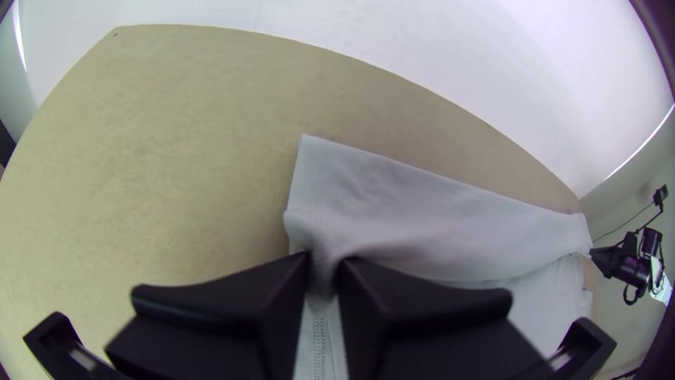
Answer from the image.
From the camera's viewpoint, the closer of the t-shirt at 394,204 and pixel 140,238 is pixel 140,238.
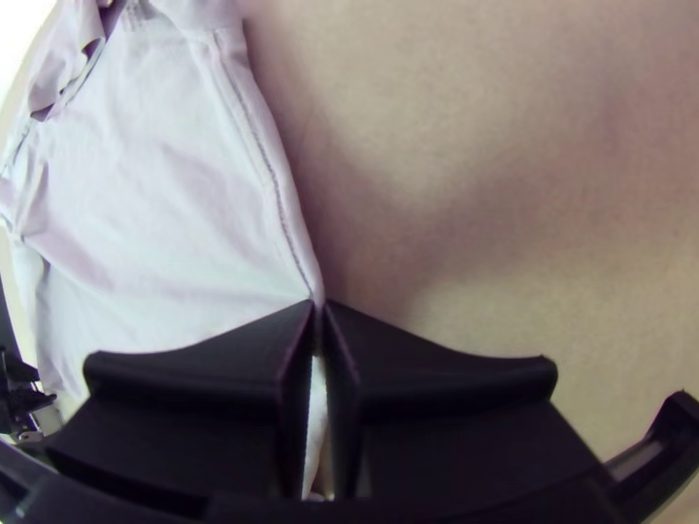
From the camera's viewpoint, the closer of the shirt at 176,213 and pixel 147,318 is the shirt at 176,213.
